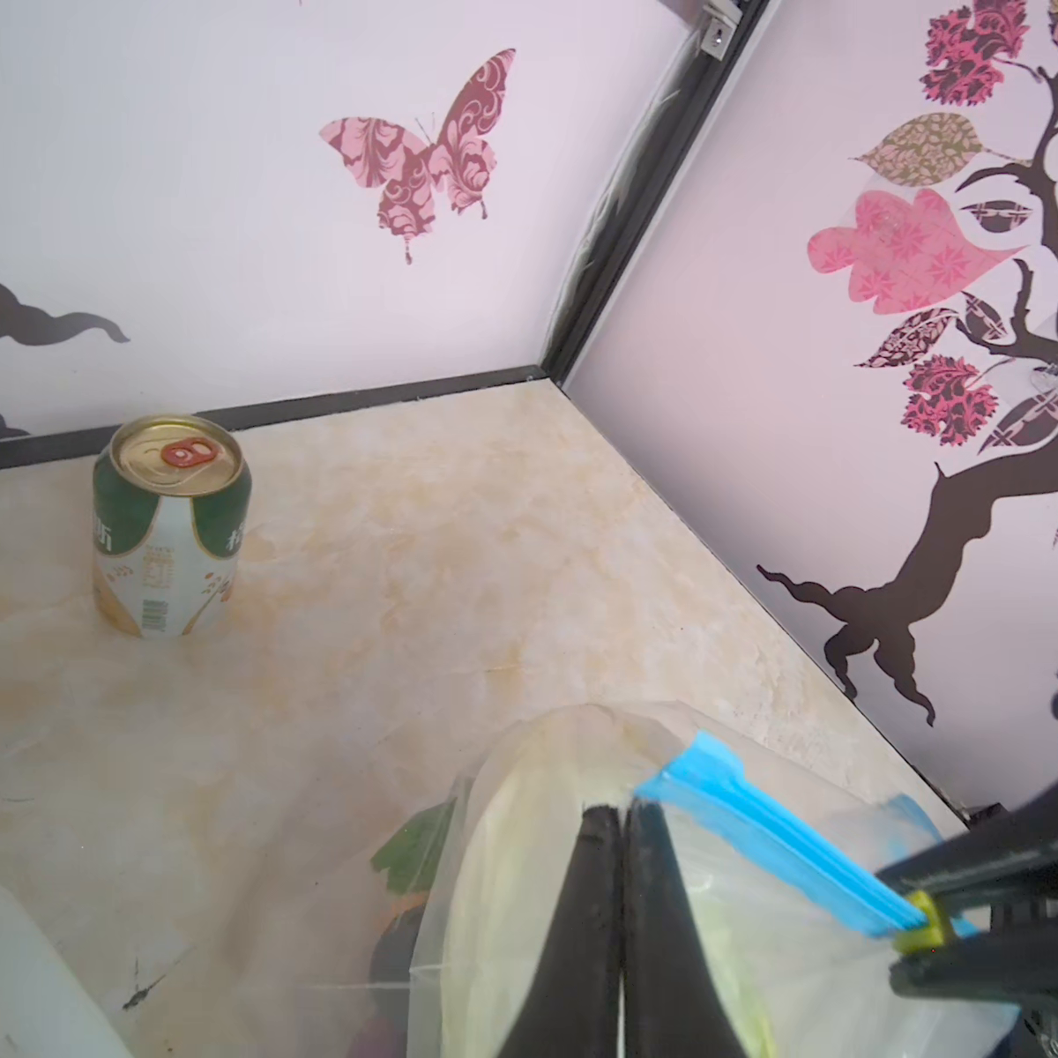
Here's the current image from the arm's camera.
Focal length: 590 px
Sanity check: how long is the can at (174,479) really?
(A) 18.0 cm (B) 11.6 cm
(B)
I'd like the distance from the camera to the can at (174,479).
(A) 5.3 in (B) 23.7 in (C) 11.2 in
(C)
